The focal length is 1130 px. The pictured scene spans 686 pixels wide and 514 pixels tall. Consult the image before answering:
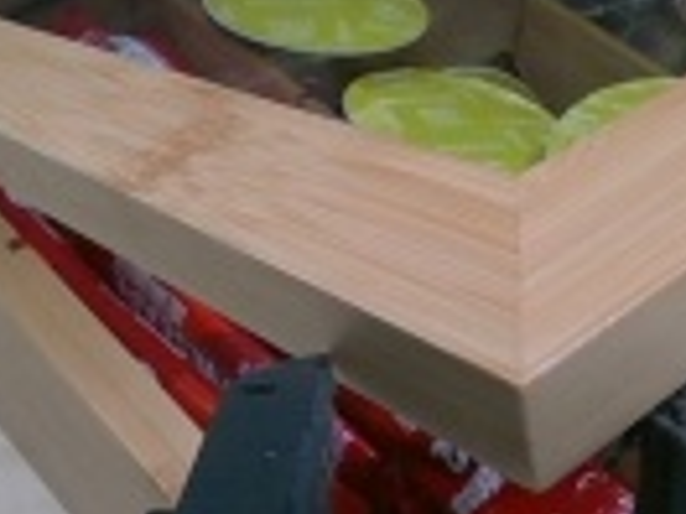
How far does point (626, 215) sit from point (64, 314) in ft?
0.427

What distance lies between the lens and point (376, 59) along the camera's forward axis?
262 millimetres

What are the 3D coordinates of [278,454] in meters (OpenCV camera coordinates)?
(-0.005, 0.015, 0.085)

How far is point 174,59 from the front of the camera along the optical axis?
0.866 feet

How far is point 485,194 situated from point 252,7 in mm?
170

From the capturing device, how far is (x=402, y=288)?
9.9cm

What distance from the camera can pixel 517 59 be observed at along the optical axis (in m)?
0.287

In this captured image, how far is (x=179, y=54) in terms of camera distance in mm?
265

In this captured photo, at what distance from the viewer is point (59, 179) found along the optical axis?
0.172m

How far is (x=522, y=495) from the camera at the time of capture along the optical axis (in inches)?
7.08

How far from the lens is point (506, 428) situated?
0.298 ft

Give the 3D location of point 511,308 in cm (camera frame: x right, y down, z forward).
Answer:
(1.4, 0.5, 9.4)

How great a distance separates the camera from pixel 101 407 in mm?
192

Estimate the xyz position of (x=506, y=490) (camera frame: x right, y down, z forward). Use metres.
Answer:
(0.027, 0.038, 0.180)
